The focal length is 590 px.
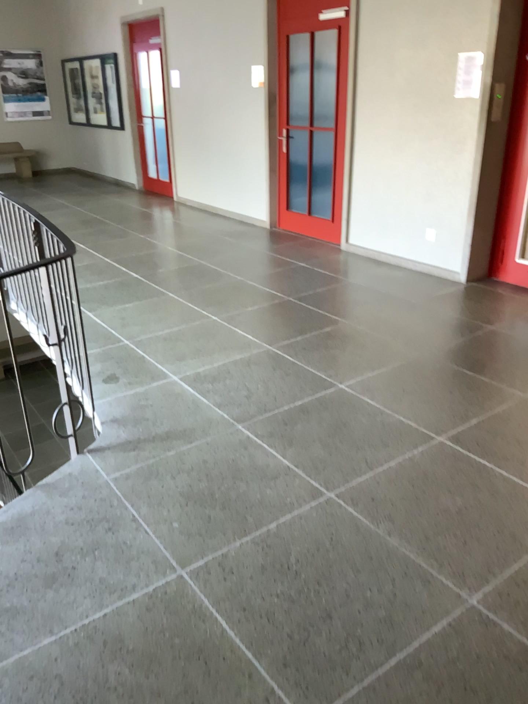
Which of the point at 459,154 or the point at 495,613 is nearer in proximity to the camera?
the point at 495,613

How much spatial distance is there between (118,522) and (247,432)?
815 millimetres

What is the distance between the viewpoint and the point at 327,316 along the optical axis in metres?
4.28

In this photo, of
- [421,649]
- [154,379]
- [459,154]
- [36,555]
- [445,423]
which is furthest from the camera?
[459,154]

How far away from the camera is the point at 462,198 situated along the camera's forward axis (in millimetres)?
4719

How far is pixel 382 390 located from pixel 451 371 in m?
0.49

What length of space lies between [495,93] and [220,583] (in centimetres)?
407

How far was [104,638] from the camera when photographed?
179 cm

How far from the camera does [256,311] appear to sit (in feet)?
14.5

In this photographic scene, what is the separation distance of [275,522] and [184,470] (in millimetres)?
530

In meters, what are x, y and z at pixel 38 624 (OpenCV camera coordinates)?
(-0.70, 0.87, 1.84)

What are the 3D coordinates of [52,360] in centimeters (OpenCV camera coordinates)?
(-90, 7, 250)

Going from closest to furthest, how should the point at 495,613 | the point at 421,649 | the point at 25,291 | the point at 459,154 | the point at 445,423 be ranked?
the point at 421,649 → the point at 495,613 → the point at 445,423 → the point at 25,291 → the point at 459,154

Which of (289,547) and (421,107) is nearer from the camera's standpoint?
(289,547)

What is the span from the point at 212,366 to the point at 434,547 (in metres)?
1.80

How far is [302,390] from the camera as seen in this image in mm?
3258

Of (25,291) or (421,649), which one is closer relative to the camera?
(421,649)

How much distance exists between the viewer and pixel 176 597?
76.2 inches

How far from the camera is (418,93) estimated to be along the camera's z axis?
16.1ft

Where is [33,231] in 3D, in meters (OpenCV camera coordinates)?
(-1.44, -0.71, 3.69)

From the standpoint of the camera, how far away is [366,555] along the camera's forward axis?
2.10 metres

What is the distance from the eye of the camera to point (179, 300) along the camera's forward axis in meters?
4.67

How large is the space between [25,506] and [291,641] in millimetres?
1224
